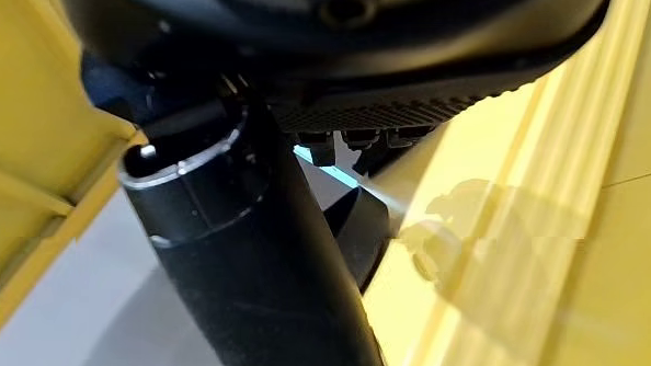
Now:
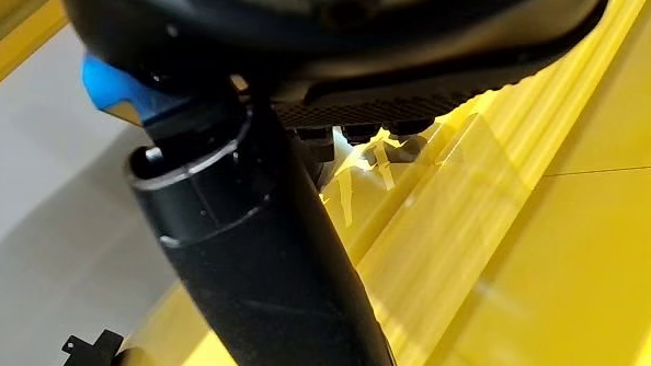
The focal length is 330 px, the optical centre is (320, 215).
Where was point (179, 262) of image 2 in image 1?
on the gripper
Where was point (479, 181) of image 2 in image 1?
[520, 244]
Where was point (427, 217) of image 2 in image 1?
[483, 284]
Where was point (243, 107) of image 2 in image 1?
on the gripper
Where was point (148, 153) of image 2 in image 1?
on the gripper
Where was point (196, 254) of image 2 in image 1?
on the gripper
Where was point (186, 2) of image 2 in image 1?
on the gripper
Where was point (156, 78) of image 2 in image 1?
on the gripper
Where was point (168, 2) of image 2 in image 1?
on the gripper
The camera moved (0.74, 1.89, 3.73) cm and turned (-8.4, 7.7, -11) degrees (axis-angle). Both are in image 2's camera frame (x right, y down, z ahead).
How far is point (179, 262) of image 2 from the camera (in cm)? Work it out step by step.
In image 1: it moves with the camera, so can't triangulate
Estimated depth ≈ 5.6 cm
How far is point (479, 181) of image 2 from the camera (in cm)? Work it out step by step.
In image 1: (520, 244)
Lens distortion: small
Without the rotation = (520, 244) rotated by (8.4, -7.7, 11) degrees = (458, 226)
Shift in y = 226 − 181 = 45 px
Pixels from centre = 226 − 215 = 11 px
Depth = (focal length × move down − pixels from centre × move ahead) / shift = (330 × 1.89 − 11 × 3.73) / 45 = (623.7 − 41.03) / 45 = 582.67 / 45 = 12.9 cm
